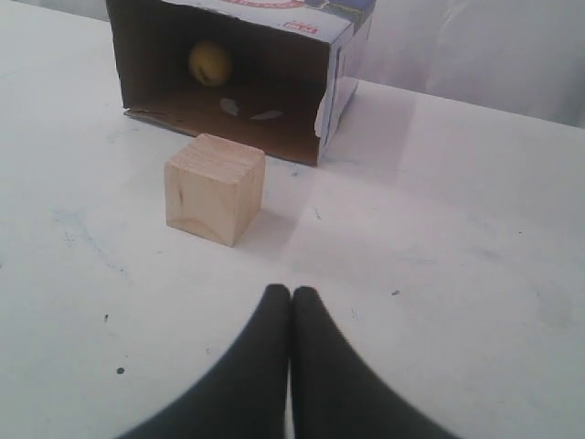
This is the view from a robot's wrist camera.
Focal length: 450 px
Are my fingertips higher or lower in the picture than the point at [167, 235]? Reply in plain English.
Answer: In the picture, the fingertips appear lower than the point at [167, 235].
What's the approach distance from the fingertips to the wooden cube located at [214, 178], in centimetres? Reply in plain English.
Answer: The approach-axis offset between the TCP and the wooden cube located at [214, 178] is 21.3 centimetres.
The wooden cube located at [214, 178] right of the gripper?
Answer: No.
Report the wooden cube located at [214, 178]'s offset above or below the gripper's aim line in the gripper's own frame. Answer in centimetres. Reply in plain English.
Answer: The up/down move of the end effector in its own frame that lines it up with the wooden cube located at [214, 178] is 2.8 centimetres down.
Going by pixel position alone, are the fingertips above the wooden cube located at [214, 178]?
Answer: No.
